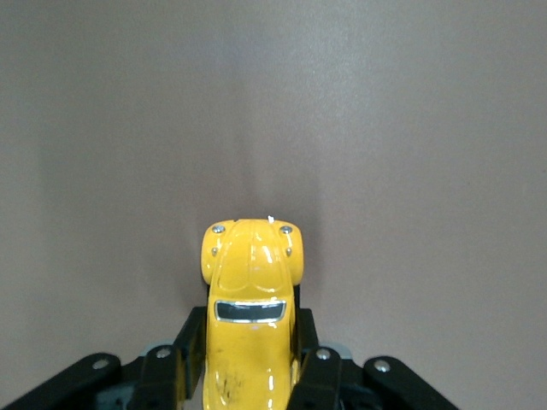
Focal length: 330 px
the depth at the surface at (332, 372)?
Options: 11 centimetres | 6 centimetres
11 centimetres
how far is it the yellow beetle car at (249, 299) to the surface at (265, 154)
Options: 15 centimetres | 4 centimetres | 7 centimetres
7 centimetres
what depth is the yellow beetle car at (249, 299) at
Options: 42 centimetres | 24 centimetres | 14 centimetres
14 centimetres
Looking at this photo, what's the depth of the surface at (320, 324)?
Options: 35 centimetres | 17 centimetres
17 centimetres
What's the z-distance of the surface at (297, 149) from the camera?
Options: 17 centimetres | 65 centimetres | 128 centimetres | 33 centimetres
17 centimetres
